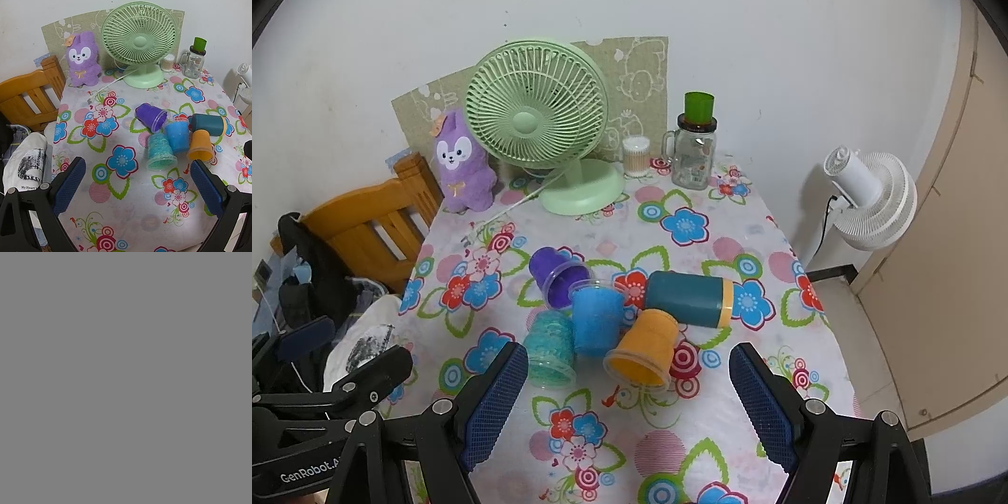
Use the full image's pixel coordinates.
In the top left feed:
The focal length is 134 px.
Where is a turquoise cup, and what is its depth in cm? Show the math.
Position in the image: (160, 150)
Endpoints: (147, 154), (171, 148)
Span in pixels = √((171 − 147)² + (154 − 148)²) = 25 px
Actual span ≈ 5.9 cm
Distance from the camera = focal length × actual span ÷ span in pixels = 134 × 5.9 ÷ 25 = 31.6 cm
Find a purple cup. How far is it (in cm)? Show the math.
Position in the image: (151, 116)
Endpoints: (143, 124), (158, 107)
Span in pixels = √((158 − 143)² + (124 − 107)²) = 23 px
Actual span ≈ 6.5 cm
Distance from the camera = focal length × actual span ÷ span in pixels = 134 × 6.5 ÷ 23 = 37.9 cm
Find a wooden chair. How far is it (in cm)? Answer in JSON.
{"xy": [25, 97], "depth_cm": 55.4}
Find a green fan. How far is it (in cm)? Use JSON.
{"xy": [140, 42], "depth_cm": 31.5}
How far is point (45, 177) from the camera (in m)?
0.421
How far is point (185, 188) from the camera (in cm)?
30.2
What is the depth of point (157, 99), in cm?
48.0
